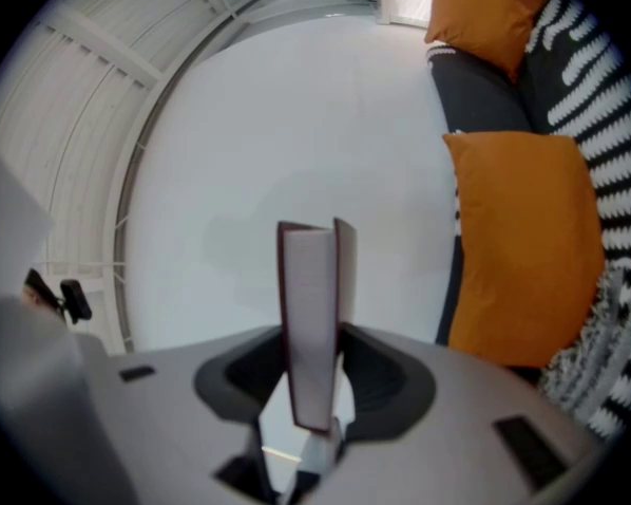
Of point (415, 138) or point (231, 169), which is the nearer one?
point (415, 138)

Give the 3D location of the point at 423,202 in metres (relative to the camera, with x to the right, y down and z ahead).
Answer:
(0.297, -0.136, 0.378)

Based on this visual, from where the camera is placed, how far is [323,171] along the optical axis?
17.52 inches

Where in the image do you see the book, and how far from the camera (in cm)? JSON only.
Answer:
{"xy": [312, 311], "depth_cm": 9.2}

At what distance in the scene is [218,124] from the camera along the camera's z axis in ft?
1.849

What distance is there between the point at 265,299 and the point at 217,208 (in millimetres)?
390

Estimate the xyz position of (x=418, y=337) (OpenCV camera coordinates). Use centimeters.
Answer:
(29.6, 24.5, 38.1)

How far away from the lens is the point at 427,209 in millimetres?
375

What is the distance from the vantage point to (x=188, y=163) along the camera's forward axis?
0.608 metres

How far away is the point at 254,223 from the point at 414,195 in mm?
490

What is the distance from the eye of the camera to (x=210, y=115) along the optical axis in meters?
0.586

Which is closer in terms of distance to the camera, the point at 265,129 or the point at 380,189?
the point at 380,189

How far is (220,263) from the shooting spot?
0.540m

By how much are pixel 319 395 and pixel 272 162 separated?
23.21 inches

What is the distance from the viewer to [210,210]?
553mm

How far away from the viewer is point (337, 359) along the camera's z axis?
0.094 metres

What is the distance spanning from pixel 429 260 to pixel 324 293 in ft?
1.368
